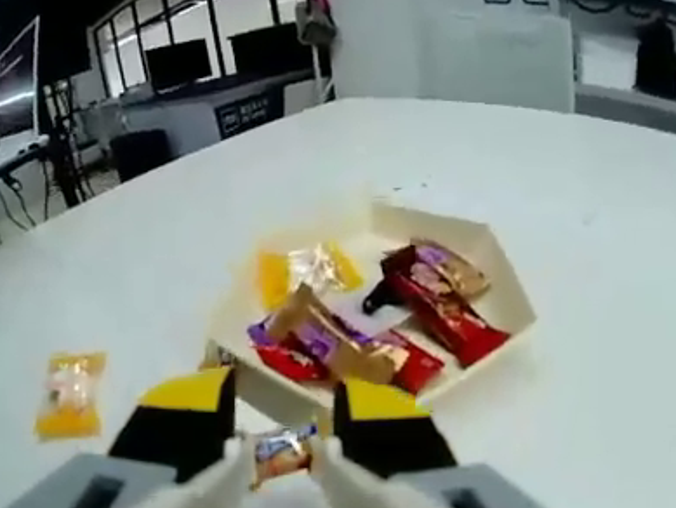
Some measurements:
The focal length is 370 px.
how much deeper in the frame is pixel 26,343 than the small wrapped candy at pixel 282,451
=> 12.7 cm.
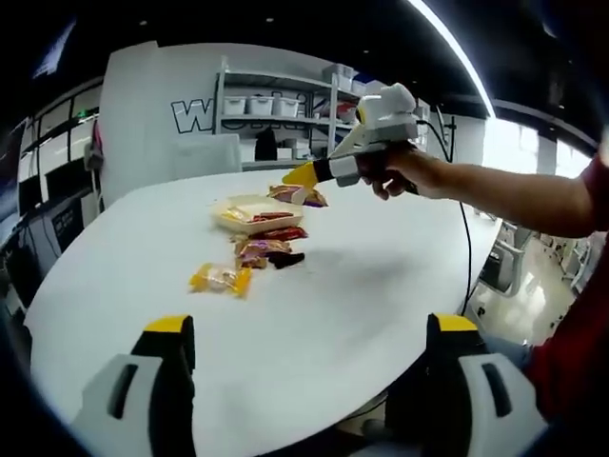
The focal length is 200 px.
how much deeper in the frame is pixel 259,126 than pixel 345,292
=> 221.8 cm.
